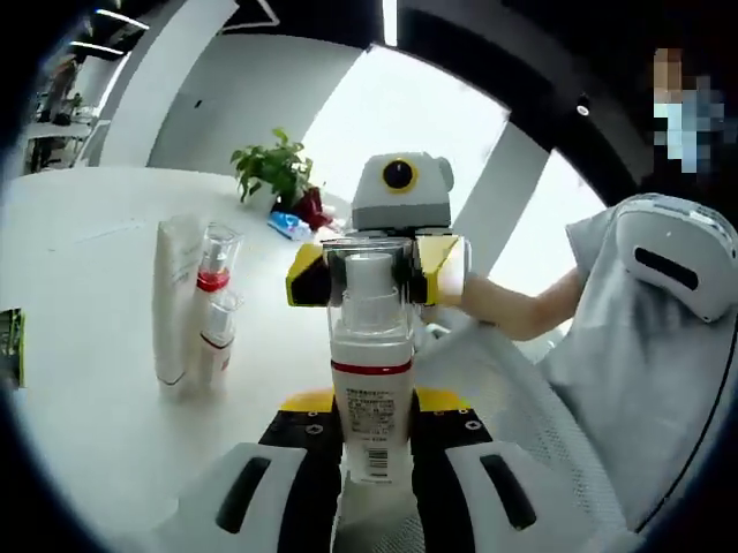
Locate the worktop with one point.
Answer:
[81,346]

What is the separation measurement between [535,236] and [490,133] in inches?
48.58

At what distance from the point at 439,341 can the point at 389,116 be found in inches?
96.09

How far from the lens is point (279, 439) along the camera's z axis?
6.4 centimetres

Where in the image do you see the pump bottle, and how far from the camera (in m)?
(370, 380), 0.076 m

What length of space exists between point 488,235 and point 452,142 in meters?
1.042

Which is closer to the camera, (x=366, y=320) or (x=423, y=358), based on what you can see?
(x=366, y=320)

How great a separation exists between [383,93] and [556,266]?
272.6 cm

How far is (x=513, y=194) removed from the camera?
2.187m

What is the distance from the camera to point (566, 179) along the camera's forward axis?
2.003m

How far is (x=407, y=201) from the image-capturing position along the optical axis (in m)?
0.178

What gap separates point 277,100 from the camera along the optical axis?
1959 millimetres

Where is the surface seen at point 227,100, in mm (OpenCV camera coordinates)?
(-1686, -2023, 1874)

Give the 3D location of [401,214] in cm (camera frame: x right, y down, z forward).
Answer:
(2.1, -4.7, 18.0)

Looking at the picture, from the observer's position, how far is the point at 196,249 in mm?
145

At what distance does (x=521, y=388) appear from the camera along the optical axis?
0.678 feet

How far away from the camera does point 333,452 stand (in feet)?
0.219

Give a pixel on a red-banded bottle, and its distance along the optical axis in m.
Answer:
(212, 302), 0.168 m

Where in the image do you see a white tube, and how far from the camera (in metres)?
(173, 300), 0.127 metres

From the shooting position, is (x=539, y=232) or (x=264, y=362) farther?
(x=539, y=232)

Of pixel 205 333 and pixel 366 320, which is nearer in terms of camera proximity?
pixel 366 320
